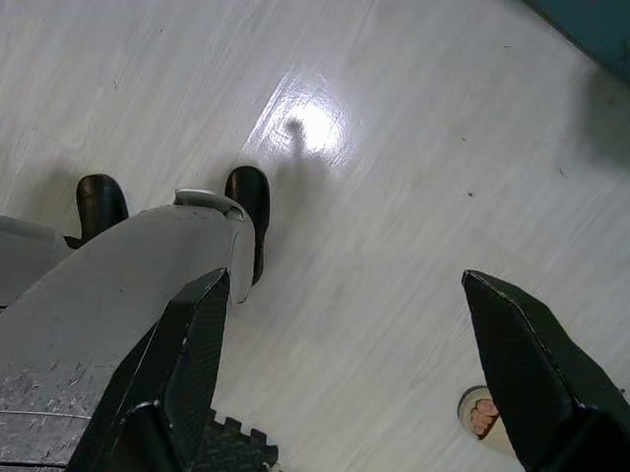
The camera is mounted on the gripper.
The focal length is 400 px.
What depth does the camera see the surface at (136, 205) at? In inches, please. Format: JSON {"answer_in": 24.2}
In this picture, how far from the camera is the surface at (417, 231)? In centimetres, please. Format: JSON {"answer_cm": 63.1}
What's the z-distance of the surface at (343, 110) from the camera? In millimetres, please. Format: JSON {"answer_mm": 590}
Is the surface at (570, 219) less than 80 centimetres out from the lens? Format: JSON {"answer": true}
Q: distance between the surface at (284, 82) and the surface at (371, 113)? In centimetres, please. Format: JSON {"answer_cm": 13.6}
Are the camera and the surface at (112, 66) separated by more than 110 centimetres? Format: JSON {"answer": false}
